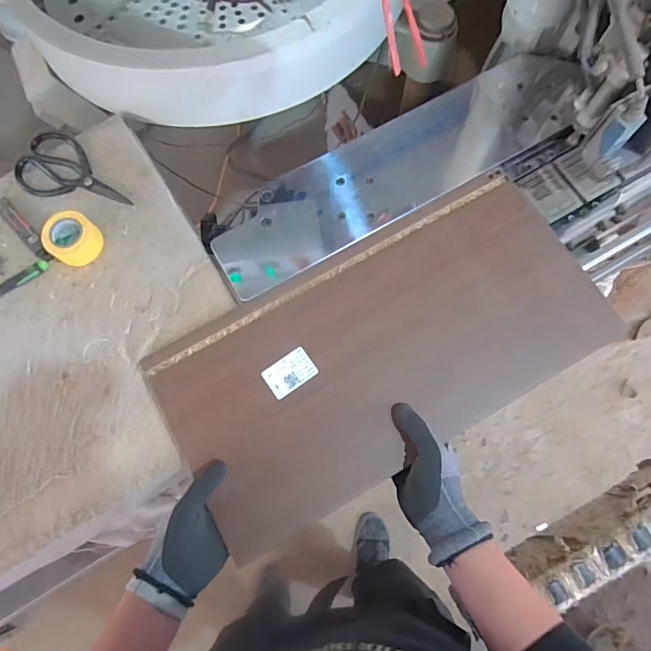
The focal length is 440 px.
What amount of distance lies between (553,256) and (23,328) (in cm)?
70.7

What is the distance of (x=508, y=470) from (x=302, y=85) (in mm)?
1266

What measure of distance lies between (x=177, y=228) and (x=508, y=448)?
124.9 centimetres

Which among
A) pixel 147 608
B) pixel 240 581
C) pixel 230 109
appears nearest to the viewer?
pixel 147 608

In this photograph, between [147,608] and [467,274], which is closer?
[147,608]

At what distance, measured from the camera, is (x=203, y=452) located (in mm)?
517

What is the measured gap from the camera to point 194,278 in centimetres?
60.2

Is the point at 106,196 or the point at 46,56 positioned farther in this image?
the point at 46,56

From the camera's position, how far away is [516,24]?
2.119 feet

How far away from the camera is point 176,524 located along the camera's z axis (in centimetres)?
45.4

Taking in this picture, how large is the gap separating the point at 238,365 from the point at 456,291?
29.1 cm

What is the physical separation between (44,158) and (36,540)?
0.529m

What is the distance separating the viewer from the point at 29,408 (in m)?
0.567

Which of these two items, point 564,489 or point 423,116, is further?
point 564,489

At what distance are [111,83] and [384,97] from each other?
0.597 m

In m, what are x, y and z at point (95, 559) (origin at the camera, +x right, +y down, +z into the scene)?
(-0.587, 0.599, 1.104)

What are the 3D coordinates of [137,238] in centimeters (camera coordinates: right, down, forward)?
(-26.4, -12.1, 63.0)

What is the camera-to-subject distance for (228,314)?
58.1 cm

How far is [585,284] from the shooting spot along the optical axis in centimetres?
56.6

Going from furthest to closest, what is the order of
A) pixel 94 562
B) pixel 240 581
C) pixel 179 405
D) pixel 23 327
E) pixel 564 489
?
1. pixel 564 489
2. pixel 240 581
3. pixel 94 562
4. pixel 23 327
5. pixel 179 405

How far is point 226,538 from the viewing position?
0.487 metres

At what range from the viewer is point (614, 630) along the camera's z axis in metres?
1.227

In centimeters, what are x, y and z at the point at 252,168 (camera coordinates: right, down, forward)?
(-28.2, -60.0, 173.5)
